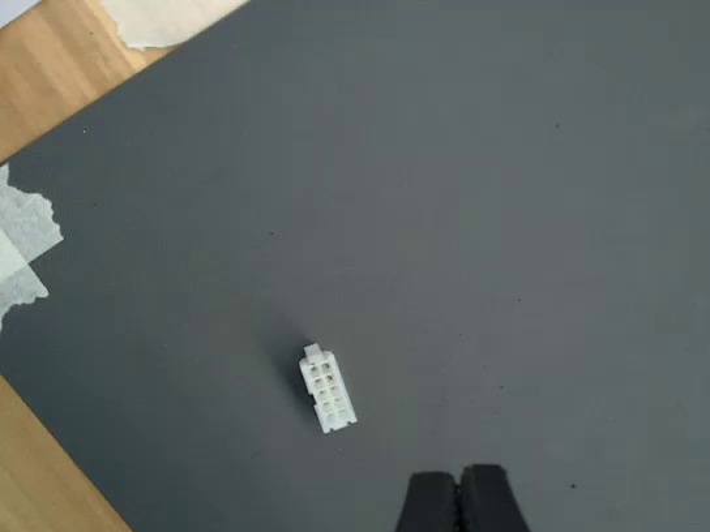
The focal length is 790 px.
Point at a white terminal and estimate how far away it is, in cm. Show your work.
Pixel: (328, 386)
Edge pixels: (310, 345), (341, 428)
Size in the image = sqrt((341 - 310)**2 + (428 - 345)**2) = 89 px
Physical size ~ 3.2 cm
Distance = focal length * physical size / size in the image = 790 * 3.2 / 89 = 28.4 cm
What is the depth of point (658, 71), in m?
0.30
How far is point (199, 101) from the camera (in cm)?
27.1
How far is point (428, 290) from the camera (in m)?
0.29
